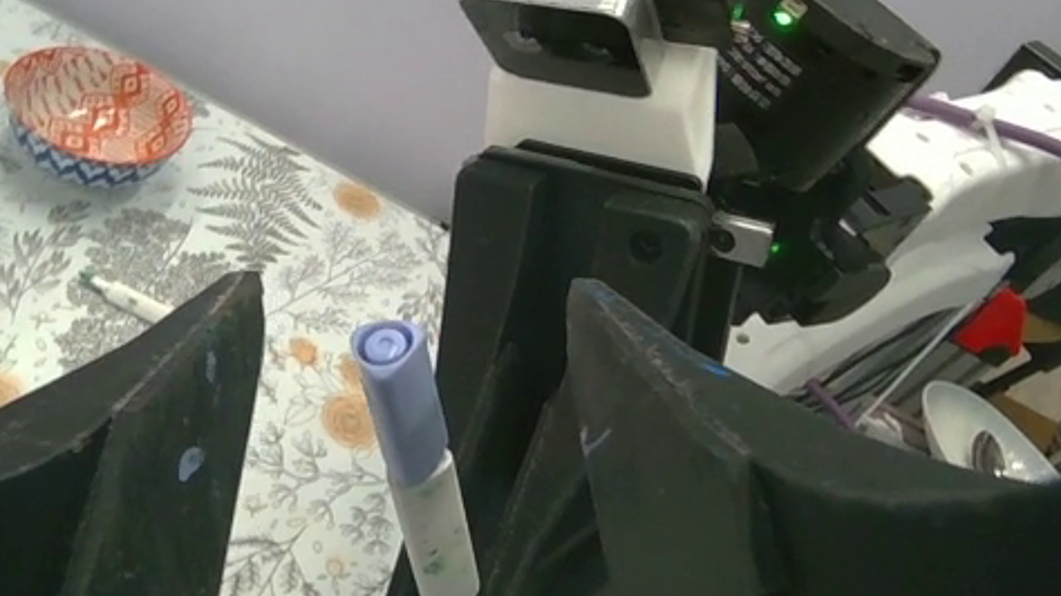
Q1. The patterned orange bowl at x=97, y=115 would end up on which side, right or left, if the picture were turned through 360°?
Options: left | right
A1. left

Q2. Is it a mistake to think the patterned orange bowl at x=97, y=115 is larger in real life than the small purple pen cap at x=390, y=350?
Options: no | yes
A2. no

